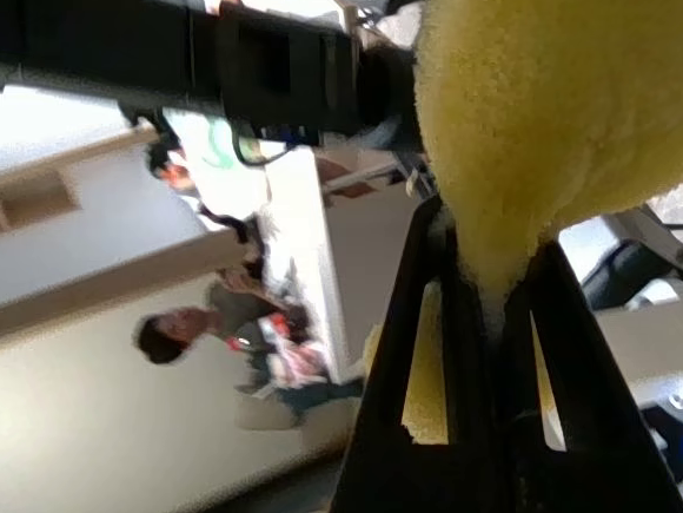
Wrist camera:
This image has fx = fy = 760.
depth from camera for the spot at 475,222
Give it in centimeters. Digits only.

9.8

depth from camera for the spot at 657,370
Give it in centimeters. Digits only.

40.2

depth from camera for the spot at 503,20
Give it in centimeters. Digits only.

9.1

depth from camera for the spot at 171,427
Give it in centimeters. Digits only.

384.0

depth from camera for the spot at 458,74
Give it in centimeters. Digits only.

9.4

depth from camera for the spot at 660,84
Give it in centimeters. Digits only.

9.1

